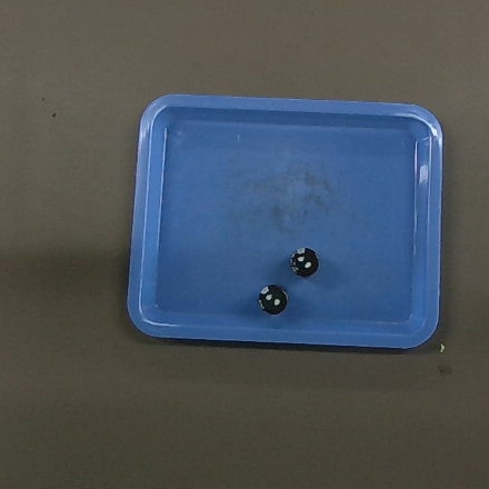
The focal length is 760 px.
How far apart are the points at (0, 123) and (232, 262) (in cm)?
30.8
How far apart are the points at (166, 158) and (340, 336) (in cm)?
27.6
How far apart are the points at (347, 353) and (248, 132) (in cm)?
26.9
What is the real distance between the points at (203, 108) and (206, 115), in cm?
0.9
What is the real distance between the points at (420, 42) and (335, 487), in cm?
50.2
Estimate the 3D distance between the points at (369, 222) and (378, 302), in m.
0.09
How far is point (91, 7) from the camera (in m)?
0.88
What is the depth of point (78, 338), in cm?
84.1
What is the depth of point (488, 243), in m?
0.85
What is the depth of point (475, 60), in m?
0.88
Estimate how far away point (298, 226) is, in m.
0.85
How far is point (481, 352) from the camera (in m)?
0.84
